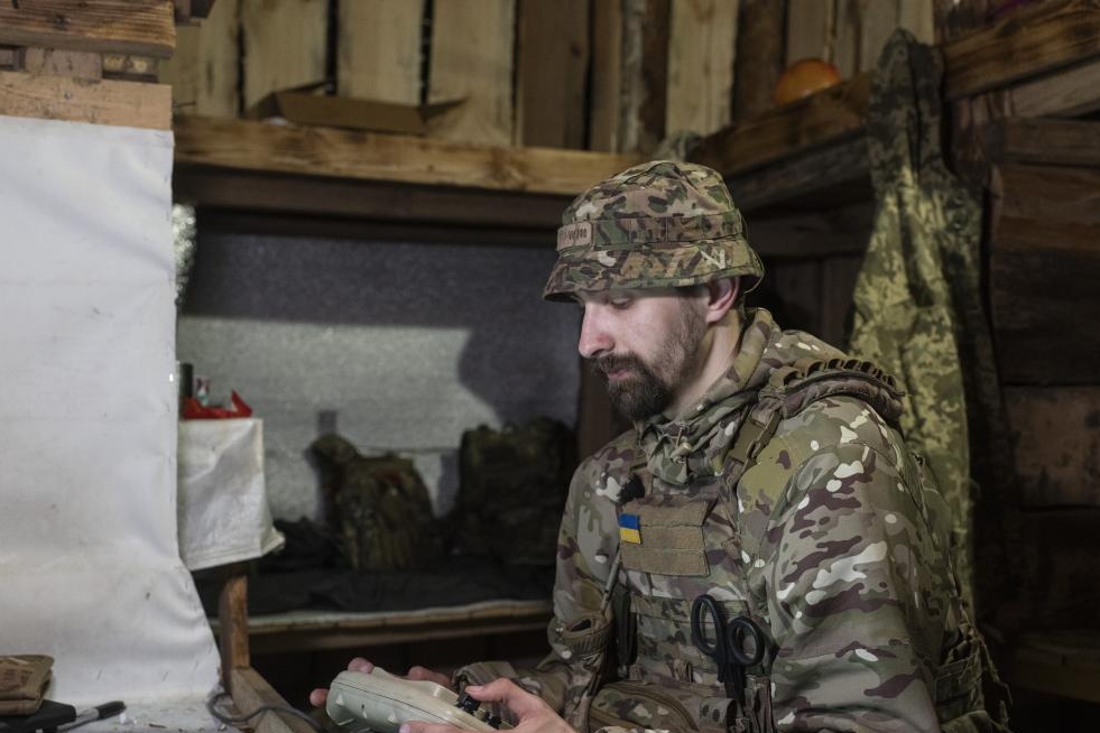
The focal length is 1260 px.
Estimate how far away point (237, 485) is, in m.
2.88
